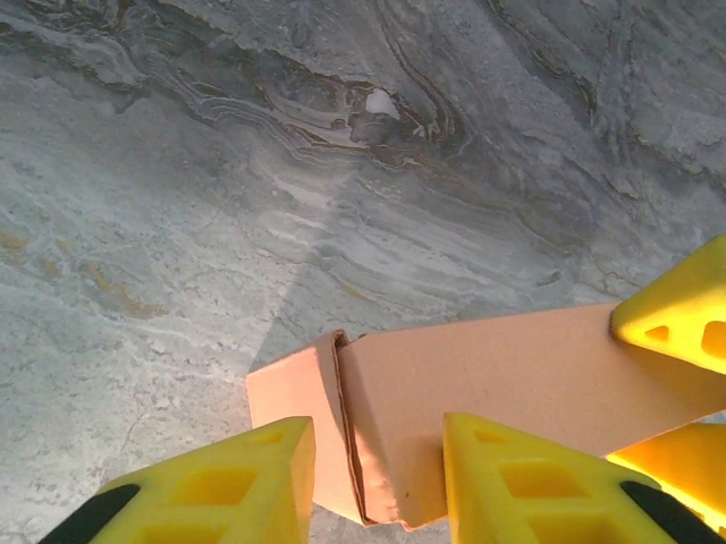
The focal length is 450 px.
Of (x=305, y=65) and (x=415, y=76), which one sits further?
(x=415, y=76)

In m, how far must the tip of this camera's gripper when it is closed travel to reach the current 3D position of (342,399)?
0.01

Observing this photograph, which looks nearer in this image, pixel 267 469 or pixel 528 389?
pixel 267 469

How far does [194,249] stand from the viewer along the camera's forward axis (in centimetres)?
18.9

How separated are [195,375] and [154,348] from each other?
1.9 cm

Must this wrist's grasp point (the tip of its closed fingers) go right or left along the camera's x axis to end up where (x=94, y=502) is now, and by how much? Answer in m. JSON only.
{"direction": "left", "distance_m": 0.038}

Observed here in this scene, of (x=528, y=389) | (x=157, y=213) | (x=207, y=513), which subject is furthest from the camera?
(x=157, y=213)

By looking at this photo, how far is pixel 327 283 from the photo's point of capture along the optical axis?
0.696 ft

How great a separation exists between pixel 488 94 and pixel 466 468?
283mm

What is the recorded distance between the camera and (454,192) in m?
0.26

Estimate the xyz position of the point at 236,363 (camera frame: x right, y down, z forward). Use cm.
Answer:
(-5.5, 3.8, 18.5)

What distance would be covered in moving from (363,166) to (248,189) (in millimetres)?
65

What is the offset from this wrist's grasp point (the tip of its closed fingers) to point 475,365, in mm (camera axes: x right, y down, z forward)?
(26, -12, 20)

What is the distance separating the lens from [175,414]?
170mm

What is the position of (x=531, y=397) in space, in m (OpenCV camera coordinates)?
(0.042, 0.032, 0.115)

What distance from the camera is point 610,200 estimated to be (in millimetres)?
331

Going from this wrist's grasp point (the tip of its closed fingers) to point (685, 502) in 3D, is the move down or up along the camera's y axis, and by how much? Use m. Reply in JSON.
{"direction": "down", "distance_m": 0.033}

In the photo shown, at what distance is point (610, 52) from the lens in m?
0.39

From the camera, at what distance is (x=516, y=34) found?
330 millimetres

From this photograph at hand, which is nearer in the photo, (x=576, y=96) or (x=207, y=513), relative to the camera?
(x=207, y=513)

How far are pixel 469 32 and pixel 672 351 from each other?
266 mm

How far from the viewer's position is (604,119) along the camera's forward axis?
0.35 meters

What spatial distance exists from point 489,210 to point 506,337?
165 millimetres

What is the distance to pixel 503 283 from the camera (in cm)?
26.2

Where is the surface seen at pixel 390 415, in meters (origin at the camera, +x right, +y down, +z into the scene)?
(0.005, 0.031, 0.098)

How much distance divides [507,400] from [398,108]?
19.7 centimetres

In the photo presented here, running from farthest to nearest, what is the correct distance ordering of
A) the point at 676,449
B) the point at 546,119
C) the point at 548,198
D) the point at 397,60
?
the point at 546,119 → the point at 548,198 → the point at 397,60 → the point at 676,449
